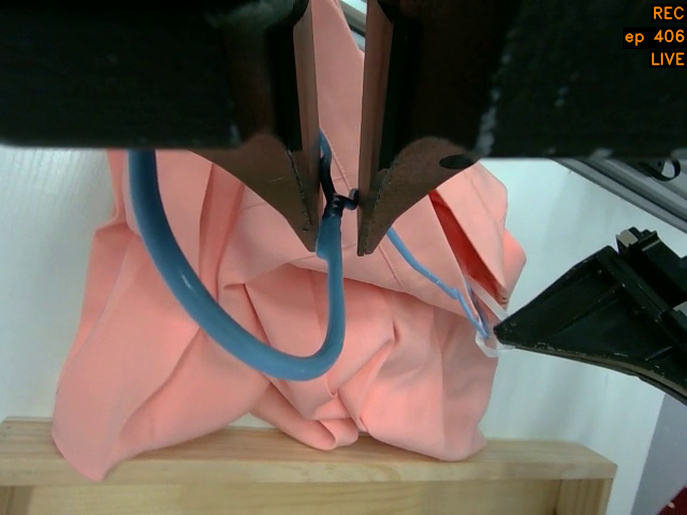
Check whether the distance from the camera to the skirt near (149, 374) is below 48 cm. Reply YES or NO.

YES

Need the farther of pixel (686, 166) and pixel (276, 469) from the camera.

pixel (686, 166)

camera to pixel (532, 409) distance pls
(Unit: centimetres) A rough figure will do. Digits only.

47

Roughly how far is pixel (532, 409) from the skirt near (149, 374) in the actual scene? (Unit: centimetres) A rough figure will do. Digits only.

41

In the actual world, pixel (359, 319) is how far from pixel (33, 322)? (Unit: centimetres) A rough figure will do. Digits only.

22

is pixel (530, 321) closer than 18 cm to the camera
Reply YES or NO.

NO

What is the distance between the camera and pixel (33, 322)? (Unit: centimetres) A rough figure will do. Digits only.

28

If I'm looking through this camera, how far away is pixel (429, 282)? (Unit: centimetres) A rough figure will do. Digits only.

29

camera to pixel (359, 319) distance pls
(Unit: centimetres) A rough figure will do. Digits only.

31

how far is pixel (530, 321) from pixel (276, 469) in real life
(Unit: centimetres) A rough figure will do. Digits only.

21

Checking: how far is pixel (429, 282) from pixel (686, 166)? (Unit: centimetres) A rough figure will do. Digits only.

46

